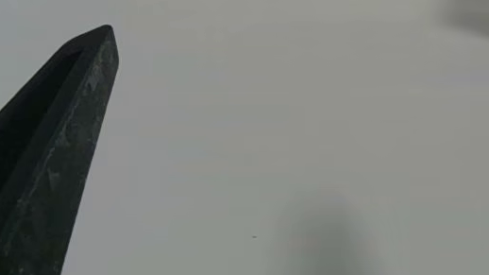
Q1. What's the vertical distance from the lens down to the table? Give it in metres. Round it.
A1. 0.19

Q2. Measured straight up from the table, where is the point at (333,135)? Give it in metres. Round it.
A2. 0.00

